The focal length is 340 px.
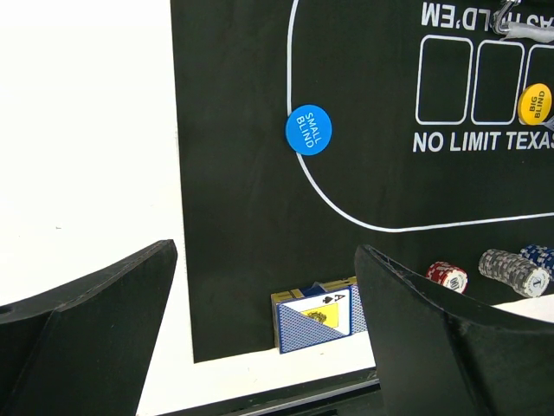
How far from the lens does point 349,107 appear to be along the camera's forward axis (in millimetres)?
358

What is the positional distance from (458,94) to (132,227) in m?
0.39

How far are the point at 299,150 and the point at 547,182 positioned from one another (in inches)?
14.70

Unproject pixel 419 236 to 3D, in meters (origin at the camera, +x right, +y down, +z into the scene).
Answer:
(0.180, 0.030, 0.423)

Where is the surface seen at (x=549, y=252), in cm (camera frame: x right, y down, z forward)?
(37.1, 5.5, 45.6)

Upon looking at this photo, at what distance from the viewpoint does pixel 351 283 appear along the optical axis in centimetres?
39.0

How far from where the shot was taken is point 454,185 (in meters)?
0.42

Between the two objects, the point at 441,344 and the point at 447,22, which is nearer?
the point at 441,344

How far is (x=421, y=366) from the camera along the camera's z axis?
0.08 metres

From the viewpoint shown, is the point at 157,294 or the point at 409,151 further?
the point at 409,151

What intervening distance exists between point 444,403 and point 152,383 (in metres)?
0.36

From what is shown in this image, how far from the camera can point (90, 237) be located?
313 mm

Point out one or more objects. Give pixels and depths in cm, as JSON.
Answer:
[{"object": "deck", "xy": [316, 325], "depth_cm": 38.3}, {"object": "chip stacks", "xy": [511, 270], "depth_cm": 42.1}, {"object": "blue disc", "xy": [308, 129], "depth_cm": 34.7}]

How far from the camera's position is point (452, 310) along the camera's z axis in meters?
0.08

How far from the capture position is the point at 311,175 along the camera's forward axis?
1.190 ft

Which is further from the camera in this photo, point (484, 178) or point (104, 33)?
point (484, 178)

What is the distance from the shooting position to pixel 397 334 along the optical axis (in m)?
0.10

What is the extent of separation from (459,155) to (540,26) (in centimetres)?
17.8
